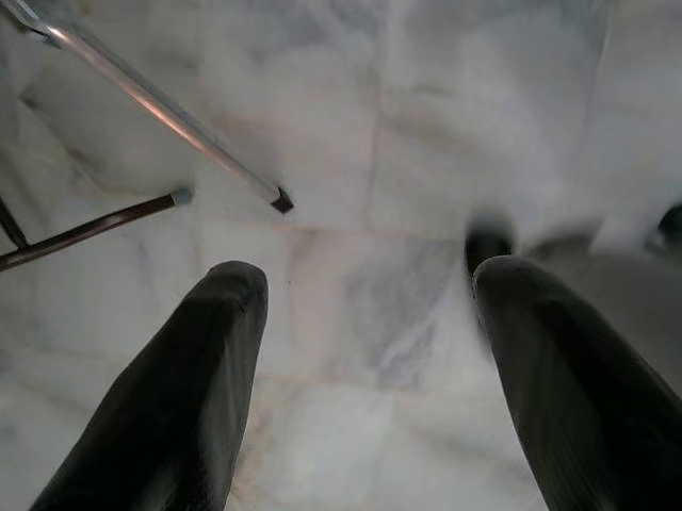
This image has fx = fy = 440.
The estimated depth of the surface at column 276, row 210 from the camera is 67 cm.
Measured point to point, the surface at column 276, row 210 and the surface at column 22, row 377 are 66 cm apart.
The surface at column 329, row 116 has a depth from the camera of 62 cm.
